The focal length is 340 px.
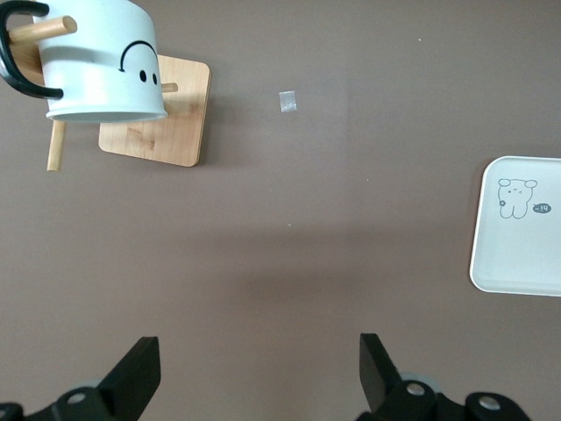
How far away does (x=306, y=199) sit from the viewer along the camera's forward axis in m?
0.547

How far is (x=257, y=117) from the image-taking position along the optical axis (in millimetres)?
532

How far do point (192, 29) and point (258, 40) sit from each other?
4.04 inches

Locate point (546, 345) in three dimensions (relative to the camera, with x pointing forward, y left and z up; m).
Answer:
(0.565, -0.441, -0.219)

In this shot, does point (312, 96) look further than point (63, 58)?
Yes

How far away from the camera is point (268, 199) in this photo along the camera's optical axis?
0.549m

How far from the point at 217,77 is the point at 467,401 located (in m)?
0.527

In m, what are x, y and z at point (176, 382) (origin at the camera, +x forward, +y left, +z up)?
(0.603, 0.191, -0.301)

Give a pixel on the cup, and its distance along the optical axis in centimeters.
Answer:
(101,62), 25.1 centimeters

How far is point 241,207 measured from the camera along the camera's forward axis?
0.553 meters

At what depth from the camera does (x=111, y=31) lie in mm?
251

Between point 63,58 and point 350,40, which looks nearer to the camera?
point 63,58

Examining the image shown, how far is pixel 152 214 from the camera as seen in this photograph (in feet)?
1.841

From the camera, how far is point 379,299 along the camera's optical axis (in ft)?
1.854

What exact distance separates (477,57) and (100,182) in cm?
62.3

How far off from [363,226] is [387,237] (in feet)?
0.139

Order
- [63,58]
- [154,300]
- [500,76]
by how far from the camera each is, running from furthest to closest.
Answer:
[154,300]
[500,76]
[63,58]

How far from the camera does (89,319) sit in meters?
0.593
